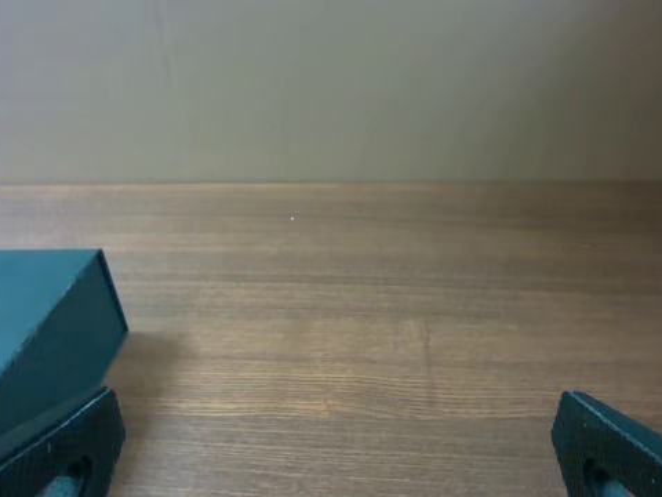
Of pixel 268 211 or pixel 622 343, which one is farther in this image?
pixel 268 211

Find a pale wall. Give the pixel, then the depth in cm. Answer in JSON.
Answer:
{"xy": [344, 83], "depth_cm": 55.9}

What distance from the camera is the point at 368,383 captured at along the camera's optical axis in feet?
1.07

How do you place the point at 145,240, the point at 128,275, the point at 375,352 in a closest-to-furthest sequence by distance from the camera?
the point at 375,352 → the point at 128,275 → the point at 145,240

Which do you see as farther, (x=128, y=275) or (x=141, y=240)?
(x=141, y=240)

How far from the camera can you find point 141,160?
0.62 m

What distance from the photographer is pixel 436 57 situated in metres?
0.54

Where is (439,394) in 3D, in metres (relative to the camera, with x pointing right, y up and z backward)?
(0.077, -0.103, -0.316)

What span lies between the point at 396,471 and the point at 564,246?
33.1 centimetres

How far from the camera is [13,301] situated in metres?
0.28

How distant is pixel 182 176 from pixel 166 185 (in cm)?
2.6

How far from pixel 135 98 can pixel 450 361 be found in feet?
1.63

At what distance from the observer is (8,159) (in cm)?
61.9

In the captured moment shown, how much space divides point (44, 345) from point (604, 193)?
2.099 ft

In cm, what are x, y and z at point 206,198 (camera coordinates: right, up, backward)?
(-16.3, 6.6, -58.8)

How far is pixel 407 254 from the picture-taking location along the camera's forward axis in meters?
0.47

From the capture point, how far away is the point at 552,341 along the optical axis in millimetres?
357

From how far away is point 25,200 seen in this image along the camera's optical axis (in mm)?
590
